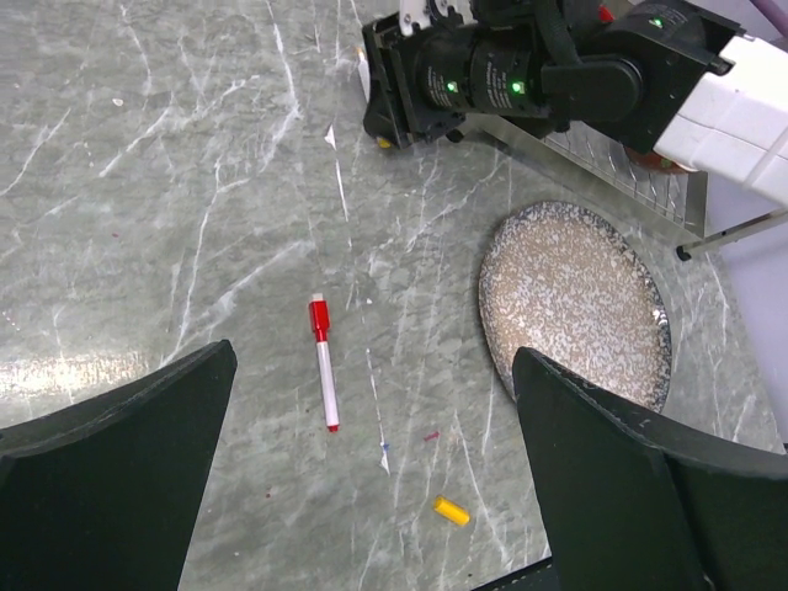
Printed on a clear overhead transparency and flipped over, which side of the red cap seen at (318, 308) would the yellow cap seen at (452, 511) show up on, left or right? left
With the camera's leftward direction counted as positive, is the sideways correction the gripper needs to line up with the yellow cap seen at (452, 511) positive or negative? negative
